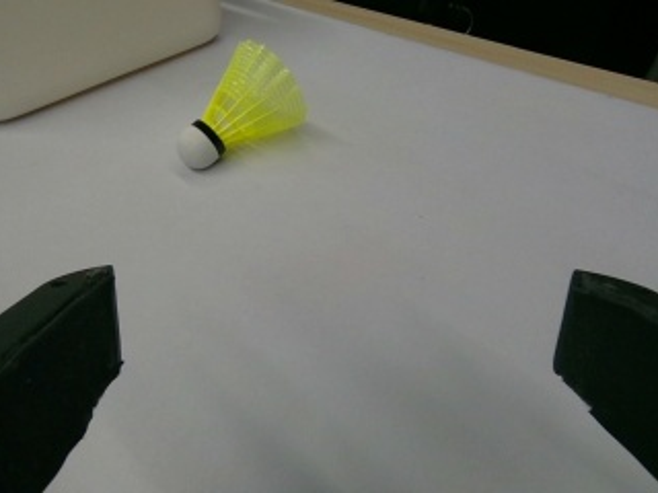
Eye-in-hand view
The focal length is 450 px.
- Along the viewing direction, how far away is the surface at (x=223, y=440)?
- 16.1 cm
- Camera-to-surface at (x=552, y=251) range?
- 22.9 cm
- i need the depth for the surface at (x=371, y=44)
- 41.9 cm
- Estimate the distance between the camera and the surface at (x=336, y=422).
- 16.7 cm
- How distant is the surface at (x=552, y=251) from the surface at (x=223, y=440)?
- 17.7 cm
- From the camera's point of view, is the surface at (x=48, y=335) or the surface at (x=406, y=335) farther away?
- the surface at (x=406, y=335)
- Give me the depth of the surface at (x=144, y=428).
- 16.4 cm
